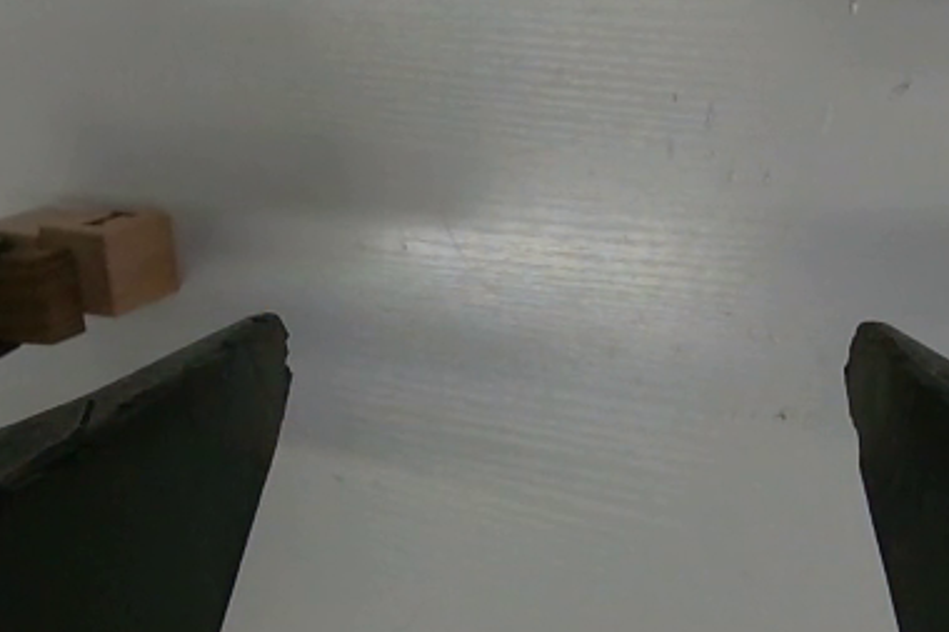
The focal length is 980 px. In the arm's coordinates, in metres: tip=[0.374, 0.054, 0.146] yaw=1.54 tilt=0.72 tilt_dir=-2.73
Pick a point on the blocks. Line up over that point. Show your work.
Blocks: at (83, 256)
Where the gripper would land: (755, 180)
Error right in the image ≈ -0.216 m
Error up in the image ≈ -0.034 m
Image right, in the arm's axes = (cos(yaw), sin(yaw)) = (cos(1.54), sin(1.54)) = (0.031, 1.000)
Image up, in the arm's axes = (-sin(yaw), cos(yaw)) = (-1.000, 0.031)
Move = error right × image right + error up × image up = -0.216 × (0.031, 1.000) + (-0.034) × (-1.000, 0.031) = (0.027, -0.217) m
Goal = tip + move = (0.374, 0.054) + (0.027, -0.217) = (0.401, -0.163) m
Length of the move = √(0.027² + (-0.217)²) = 0.219 m
Lined up to begin with (within 0.02 m)? 0.219 ≥ 0.02, so no
